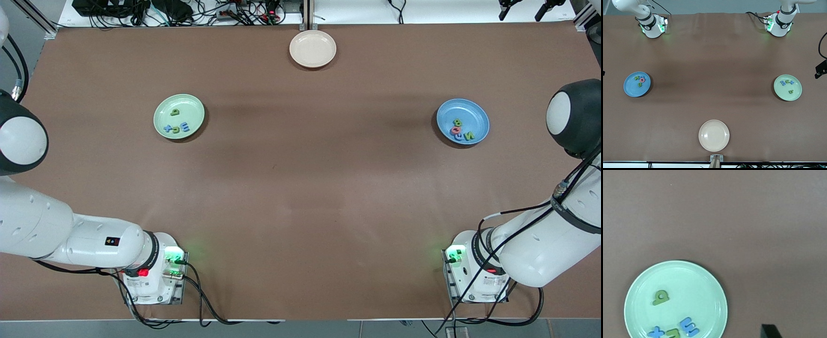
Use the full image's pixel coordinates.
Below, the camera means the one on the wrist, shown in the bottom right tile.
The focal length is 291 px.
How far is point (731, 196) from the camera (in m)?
0.59
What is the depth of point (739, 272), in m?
0.59
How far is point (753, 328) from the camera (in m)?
0.59
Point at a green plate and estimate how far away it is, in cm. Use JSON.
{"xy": [695, 288], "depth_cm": 58.3}
